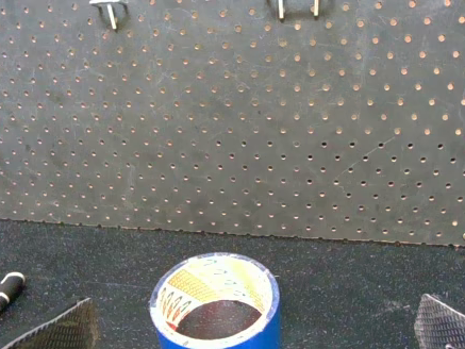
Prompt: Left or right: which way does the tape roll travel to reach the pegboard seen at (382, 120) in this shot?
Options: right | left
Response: right

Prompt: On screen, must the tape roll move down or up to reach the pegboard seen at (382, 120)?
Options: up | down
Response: up

